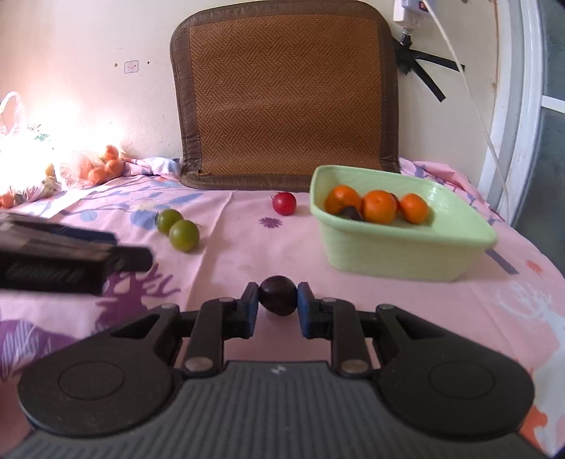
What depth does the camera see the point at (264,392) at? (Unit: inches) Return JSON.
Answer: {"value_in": 2}
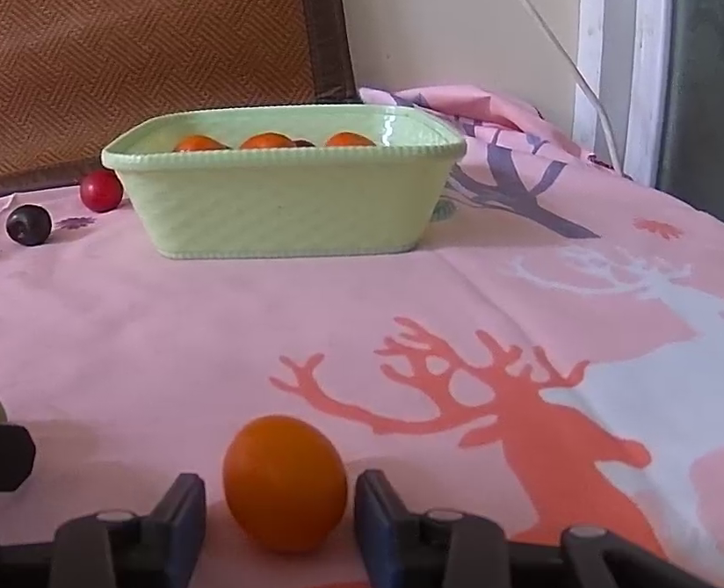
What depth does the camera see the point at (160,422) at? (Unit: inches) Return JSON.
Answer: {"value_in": 7}
